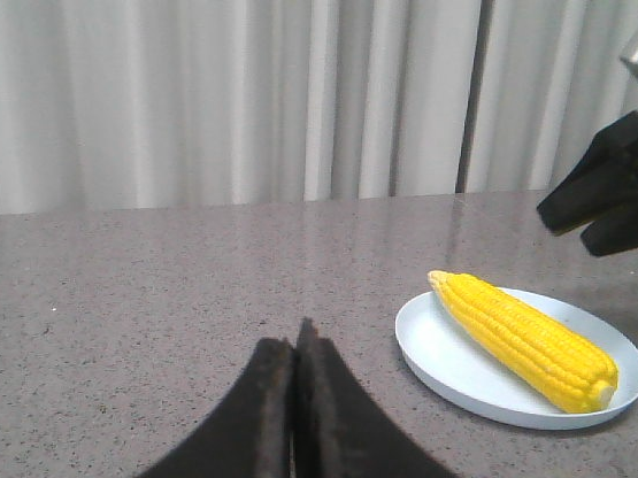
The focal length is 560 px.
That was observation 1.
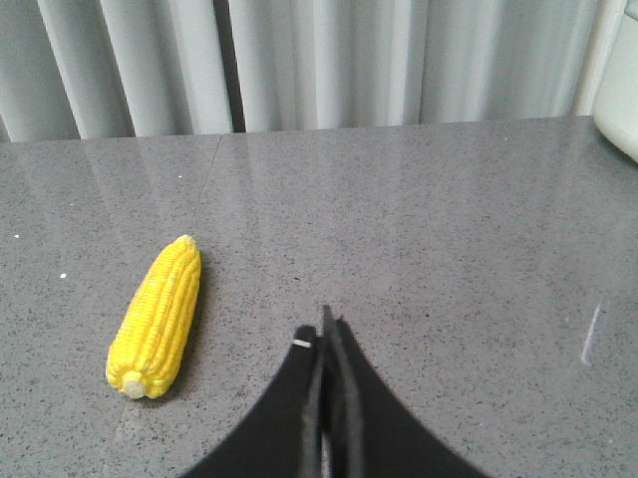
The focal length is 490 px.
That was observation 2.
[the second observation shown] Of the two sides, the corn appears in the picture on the left.
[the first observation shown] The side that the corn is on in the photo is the right.
